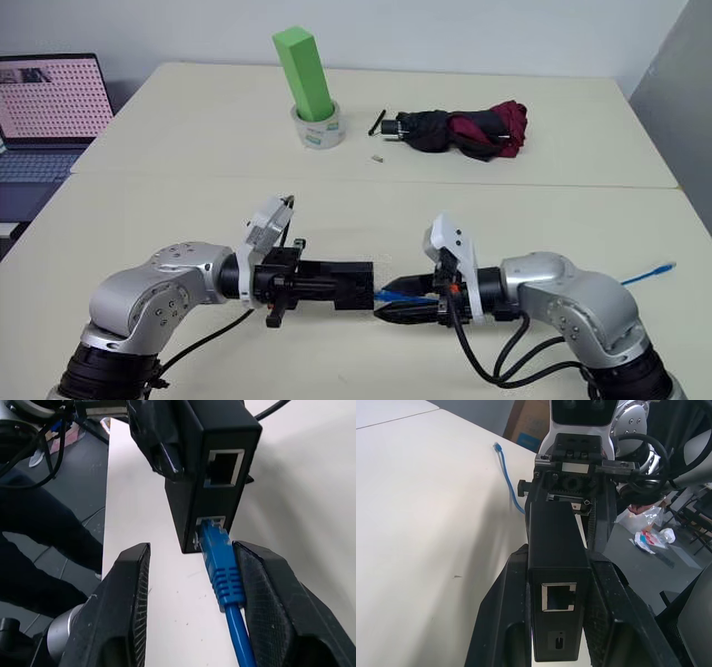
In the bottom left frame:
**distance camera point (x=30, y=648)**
42.9 centimetres

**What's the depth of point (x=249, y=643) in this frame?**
8.1 centimetres

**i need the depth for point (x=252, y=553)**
8.1 centimetres

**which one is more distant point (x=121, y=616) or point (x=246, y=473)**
Point (x=246, y=473)

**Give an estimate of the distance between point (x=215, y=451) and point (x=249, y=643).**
6.0 centimetres

